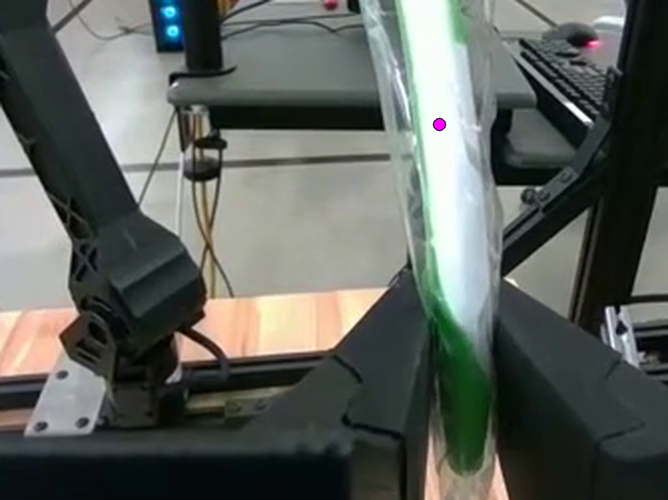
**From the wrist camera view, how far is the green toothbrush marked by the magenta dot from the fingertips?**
Roughly 3.2 cm.

